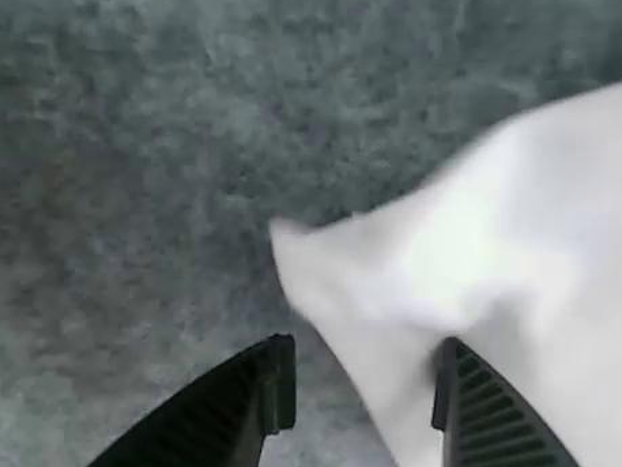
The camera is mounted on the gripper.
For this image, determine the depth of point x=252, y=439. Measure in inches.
4.3 in

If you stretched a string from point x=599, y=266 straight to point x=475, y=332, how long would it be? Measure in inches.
1.0 in

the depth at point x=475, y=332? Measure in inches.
4.7 in

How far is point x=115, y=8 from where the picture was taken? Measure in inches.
3.8 in

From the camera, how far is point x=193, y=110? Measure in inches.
4.1 in

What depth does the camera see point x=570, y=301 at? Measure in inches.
4.4 in

